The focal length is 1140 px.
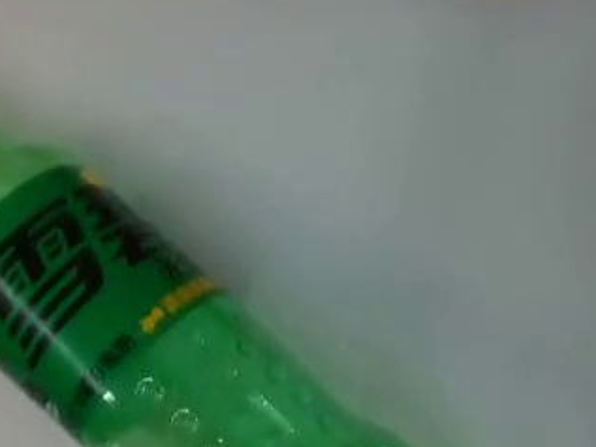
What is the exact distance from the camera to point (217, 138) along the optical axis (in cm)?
39.1

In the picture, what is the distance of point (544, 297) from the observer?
1.188 feet

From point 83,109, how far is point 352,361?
127 mm

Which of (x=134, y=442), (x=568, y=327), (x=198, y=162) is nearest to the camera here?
(x=134, y=442)

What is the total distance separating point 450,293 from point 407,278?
0.59 inches

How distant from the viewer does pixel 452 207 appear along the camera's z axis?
373mm

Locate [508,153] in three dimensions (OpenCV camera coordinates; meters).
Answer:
(0.069, -0.023, 0.374)

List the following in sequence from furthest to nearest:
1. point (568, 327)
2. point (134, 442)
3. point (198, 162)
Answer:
point (198, 162), point (568, 327), point (134, 442)

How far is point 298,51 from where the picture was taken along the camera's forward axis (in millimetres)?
394

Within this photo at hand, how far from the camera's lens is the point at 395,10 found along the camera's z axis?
0.392m

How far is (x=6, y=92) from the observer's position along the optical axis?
406 mm

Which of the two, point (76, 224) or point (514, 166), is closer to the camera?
point (76, 224)

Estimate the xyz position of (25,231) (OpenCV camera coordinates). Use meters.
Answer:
(-0.077, 0.003, 0.334)

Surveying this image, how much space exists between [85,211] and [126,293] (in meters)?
0.031

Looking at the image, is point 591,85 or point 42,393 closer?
point 42,393

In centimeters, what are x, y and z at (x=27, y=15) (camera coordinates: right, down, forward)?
(-9.3, -7.2, 41.2)

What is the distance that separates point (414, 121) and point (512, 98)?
33 millimetres

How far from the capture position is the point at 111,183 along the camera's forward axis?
0.393 meters

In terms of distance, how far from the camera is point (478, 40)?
1.262 feet

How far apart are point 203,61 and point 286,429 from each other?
14.0 cm

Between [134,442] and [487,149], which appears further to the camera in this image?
[487,149]

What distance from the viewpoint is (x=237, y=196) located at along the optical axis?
1.265ft

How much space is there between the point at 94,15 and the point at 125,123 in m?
0.040
